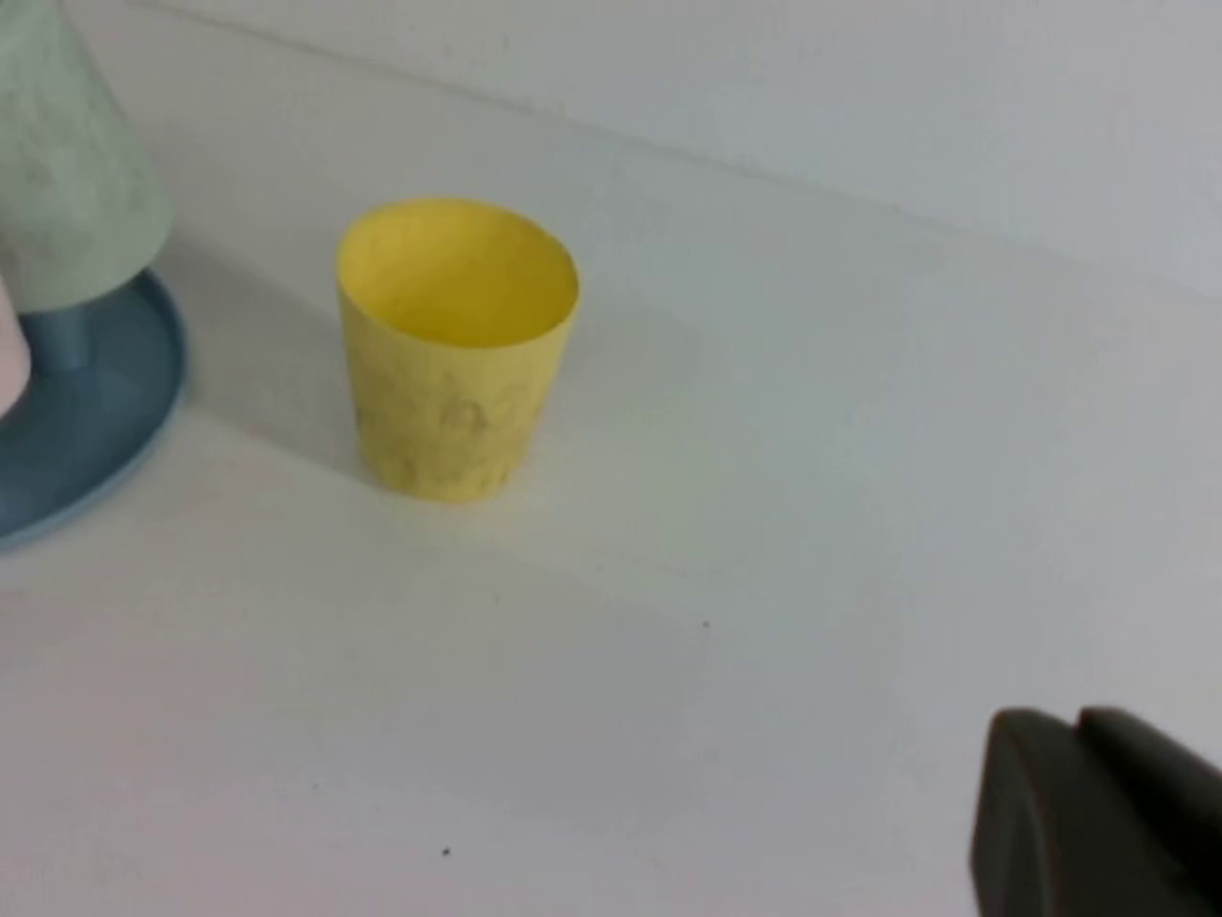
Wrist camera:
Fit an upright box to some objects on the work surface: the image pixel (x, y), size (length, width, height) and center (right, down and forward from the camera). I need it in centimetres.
- yellow cup: [459, 316]; [7.3, 7.2, 8.4]; [-5.4, -3.0, 38.9] cm

